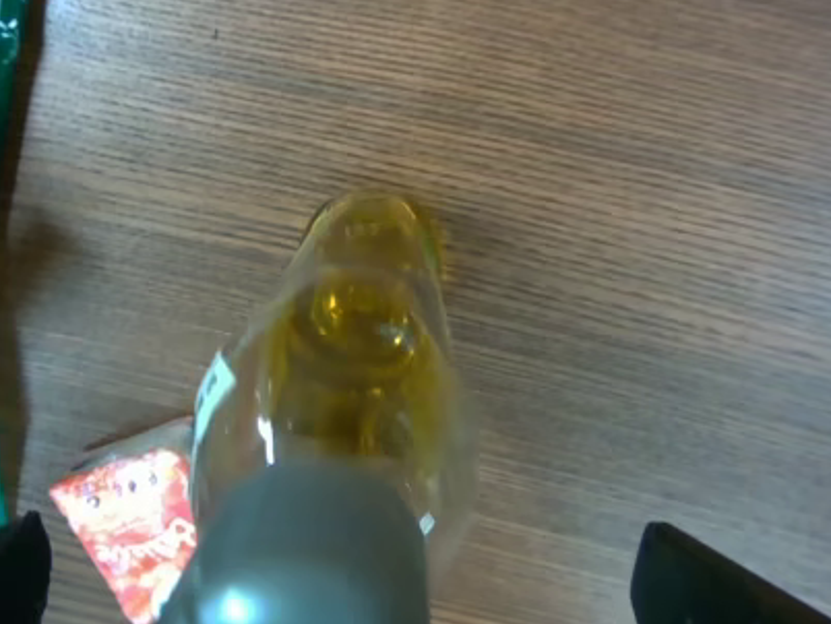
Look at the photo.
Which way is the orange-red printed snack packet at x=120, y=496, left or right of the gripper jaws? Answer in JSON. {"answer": "left"}
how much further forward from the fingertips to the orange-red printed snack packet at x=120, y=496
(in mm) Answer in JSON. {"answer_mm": 108}
